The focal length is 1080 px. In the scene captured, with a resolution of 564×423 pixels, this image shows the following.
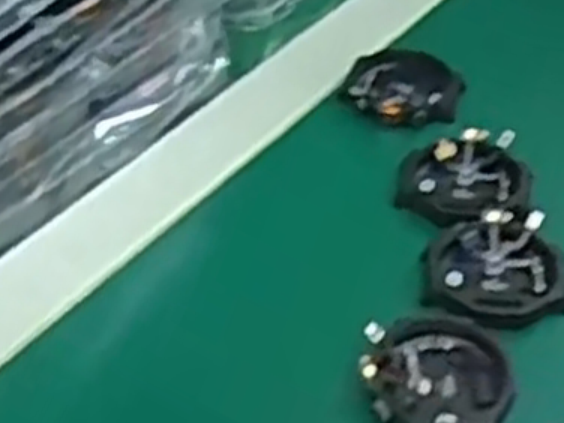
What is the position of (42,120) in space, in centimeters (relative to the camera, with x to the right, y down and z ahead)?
(-9.5, -3.6, 43.2)

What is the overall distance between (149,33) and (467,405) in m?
0.212

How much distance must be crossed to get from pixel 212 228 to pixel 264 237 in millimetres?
23

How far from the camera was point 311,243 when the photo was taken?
47.6cm

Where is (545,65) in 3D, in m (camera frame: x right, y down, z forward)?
(0.161, -0.089, 0.651)

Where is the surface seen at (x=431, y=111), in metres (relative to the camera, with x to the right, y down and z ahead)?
(0.068, -0.045, 0.488)

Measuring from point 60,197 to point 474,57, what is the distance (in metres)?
0.311

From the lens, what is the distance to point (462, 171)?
0.456 meters

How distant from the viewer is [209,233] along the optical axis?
0.475m

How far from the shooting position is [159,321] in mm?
477

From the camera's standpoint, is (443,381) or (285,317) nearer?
(443,381)

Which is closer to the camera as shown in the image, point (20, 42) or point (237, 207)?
point (20, 42)

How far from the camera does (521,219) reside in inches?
16.77

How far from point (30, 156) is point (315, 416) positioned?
168 millimetres

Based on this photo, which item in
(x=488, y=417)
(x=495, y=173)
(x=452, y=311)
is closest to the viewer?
(x=488, y=417)

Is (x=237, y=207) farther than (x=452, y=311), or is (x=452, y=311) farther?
(x=237, y=207)

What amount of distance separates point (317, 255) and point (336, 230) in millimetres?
14

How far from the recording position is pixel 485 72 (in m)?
0.669

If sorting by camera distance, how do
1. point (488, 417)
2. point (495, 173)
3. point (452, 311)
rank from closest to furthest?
point (488, 417) < point (452, 311) < point (495, 173)

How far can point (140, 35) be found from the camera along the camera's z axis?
0.461 meters

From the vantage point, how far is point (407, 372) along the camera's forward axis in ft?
1.234

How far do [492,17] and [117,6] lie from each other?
0.910 feet

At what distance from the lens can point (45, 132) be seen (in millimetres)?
437
